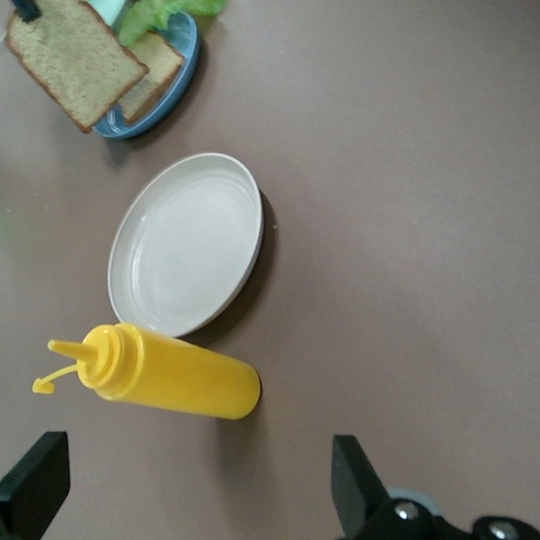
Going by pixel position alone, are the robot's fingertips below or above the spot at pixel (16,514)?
Above

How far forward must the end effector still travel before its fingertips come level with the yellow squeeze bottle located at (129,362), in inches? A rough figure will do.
4 in

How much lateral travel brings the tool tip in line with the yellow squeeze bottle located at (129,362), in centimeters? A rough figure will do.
Left 5 cm

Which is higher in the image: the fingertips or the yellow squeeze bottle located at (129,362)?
The yellow squeeze bottle located at (129,362)

